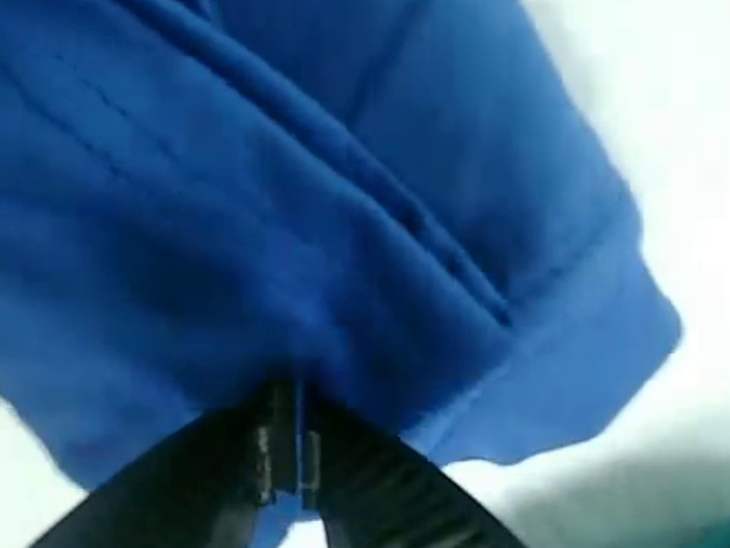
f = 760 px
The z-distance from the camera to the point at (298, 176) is 12.3 centimetres.
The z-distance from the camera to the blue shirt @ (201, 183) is 12.4 centimetres.
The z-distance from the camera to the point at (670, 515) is 16.3 centimetres.
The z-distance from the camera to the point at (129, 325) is 13.6 centimetres.
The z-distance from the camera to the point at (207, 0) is 11.4 centimetres.
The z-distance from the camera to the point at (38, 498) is 16.4 centimetres.
